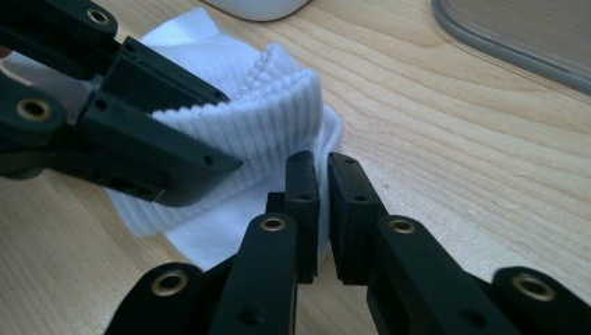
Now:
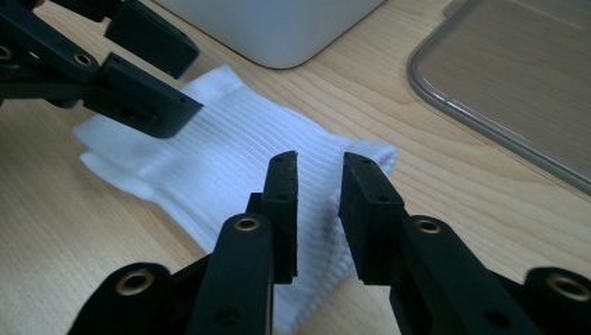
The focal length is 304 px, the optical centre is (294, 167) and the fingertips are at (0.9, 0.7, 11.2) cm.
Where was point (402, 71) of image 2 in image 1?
[425, 6]
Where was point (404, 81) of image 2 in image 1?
[429, 18]
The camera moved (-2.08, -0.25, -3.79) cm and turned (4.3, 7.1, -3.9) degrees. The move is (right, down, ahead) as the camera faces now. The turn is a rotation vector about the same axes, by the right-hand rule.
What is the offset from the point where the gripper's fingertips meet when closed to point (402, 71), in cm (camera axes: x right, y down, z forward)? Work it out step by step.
Same point in image 1: (425, 6)
Lens distortion: small
Corrected for the turn = (425, 6) rotated by (-4.3, -7.1, 3.9) degrees = (388, 48)
Disparity in y = 48 − 71 = -23 px
Pixels from centre = 48 − 167 = -119 px
Depth = (focal length × move down − pixels from centre × move ahead) / disparity = (304 × (-0.25) − (-119) × (-3.79)) / (-23) = (-76 − 451.01) / (-23) = -527.01 / (-23) = 22.9 cm
Right of the camera = (x − centre x) × depth / focal length = (402 − 294) × 22.9 / 304 = 8.1 cm
Down from the camera = (y − centre y) × depth / focal length = (71 − 167) × 22.9 / 304 = -7.2 cm
Offset = (right, down, depth) − fingertips = (8.1, -7.2, 22.9) − (0.9, 0.7, 11.2) = (7.2, -7.9, 11.7) cm
Would closing now pinch that exact spot? no
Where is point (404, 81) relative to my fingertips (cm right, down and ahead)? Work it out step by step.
Same point in image 1: (429, 18)
Lens distortion: small
Corrected for the turn = (429, 18) rotated by (-4.3, -7.1, 3.9) degrees = (391, 59)
Disparity in y = 59 − 81 = -22 px
Pixels from centre = 59 − 167 = -108 px
Depth = (focal length × move down − pixels from centre × move ahead) / disparity = (304 × (-0.25) − (-108) × (-3.79)) / (-22) = (-76 − 409.32) / (-22) = -485.32 / (-22) = 22.1 cm
Right of the camera = (x − centre x) × depth / focal length = (404 − 294) × 22.1 / 304 = 8.0 cm
Down from the camera = (y − centre y) × depth / focal length = (81 − 167) × 22.1 / 304 = -6.3 cm
Offset = (right, down, depth) − fingertips = (8.0, -6.3, 22.1) − (0.9, 0.7, 11.2) = (7.1, -7.0, 10.9) cm
Would closing now pinch that exact spot? no
